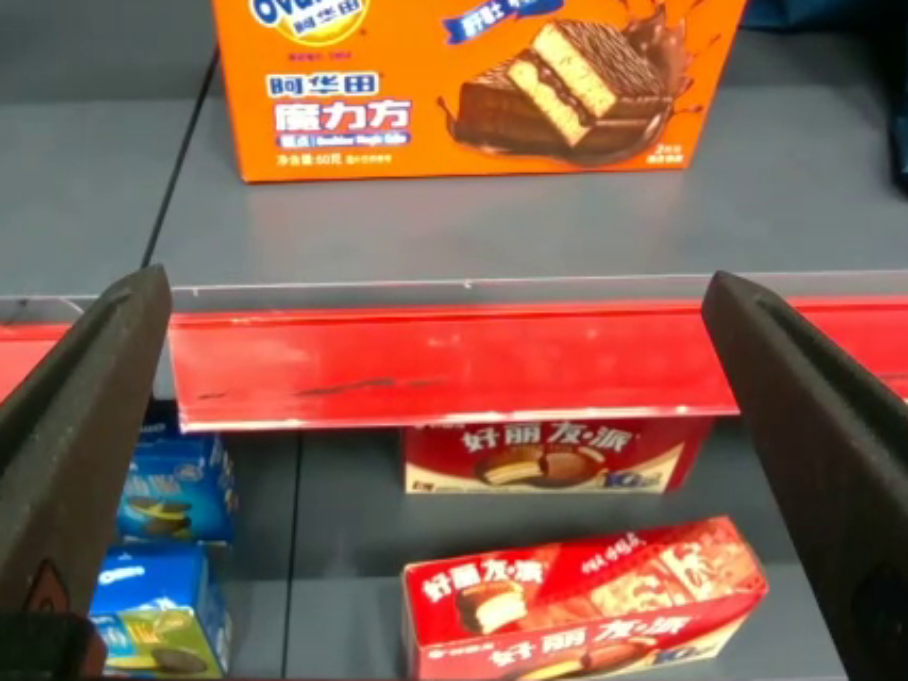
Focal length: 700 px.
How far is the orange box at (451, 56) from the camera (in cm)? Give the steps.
Physical size ≈ 16.7 cm
Edges: (222, 56), (726, 56)
Size in the image = 726 − 222 = 504 px
Depth = focal length × physical size ÷ size in the image = 700 × 16.7 ÷ 504 = 23.2 cm
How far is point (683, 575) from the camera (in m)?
0.451
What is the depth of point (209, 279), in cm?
21.9
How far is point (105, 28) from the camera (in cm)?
36.8
